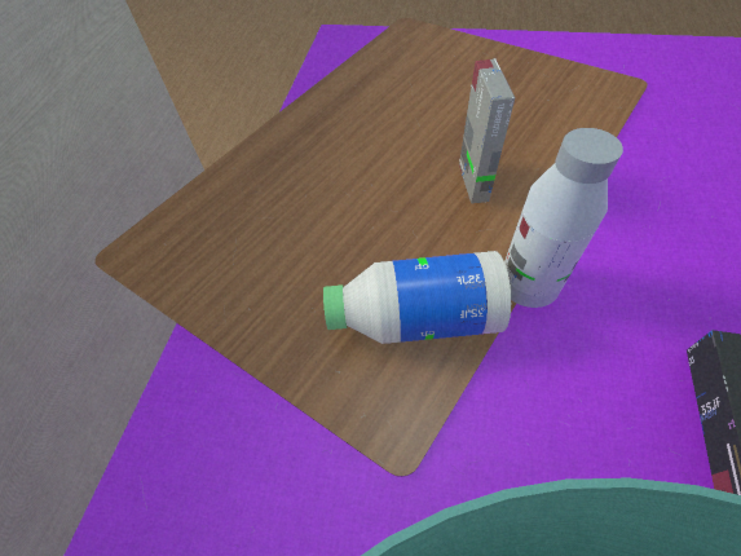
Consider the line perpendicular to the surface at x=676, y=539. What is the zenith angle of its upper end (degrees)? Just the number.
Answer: 84
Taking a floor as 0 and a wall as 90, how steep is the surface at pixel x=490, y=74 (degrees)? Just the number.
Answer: 1
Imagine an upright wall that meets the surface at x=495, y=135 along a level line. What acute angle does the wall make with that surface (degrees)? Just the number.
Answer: 0
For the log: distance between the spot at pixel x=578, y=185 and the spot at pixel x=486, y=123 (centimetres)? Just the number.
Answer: 11
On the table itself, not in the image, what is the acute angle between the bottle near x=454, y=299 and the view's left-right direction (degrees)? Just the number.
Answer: 5
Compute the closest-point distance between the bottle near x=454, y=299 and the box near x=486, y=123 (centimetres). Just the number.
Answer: 9
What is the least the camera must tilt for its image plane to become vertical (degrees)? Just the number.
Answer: 53
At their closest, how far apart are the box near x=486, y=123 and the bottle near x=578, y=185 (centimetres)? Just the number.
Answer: 7
